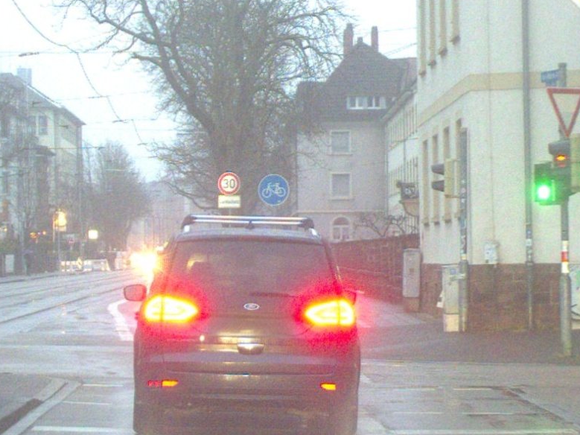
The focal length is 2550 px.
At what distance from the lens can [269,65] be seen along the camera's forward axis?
71.0 m

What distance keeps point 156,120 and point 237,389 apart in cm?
4888

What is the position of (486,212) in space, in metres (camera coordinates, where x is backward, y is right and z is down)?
(-40.93, 3.15, -0.08)

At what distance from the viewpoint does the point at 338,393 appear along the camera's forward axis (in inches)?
778

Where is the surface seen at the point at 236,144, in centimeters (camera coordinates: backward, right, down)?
(-6853, -143, -194)

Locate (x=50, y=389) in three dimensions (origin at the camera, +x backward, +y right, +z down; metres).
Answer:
(-26.96, -2.53, 1.80)

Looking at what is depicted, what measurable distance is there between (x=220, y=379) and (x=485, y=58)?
23.2m

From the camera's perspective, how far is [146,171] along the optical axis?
6848 cm

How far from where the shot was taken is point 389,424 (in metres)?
19.8

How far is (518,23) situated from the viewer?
4087cm

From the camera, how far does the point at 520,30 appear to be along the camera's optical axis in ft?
134

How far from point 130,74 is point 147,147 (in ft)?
6.45

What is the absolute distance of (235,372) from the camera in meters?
19.7

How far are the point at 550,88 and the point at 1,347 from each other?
58.4 feet

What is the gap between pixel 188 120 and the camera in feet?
225

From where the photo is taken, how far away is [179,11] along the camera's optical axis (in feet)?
224

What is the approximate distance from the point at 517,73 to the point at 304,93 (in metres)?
27.9
